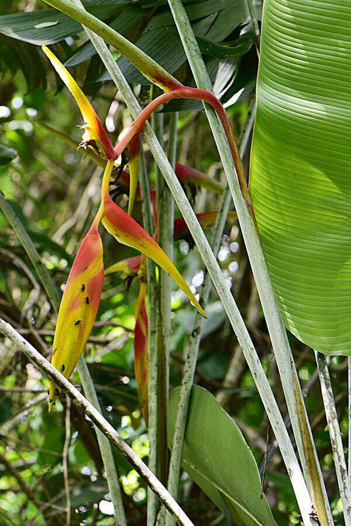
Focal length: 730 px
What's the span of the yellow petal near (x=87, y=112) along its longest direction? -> 10.5cm
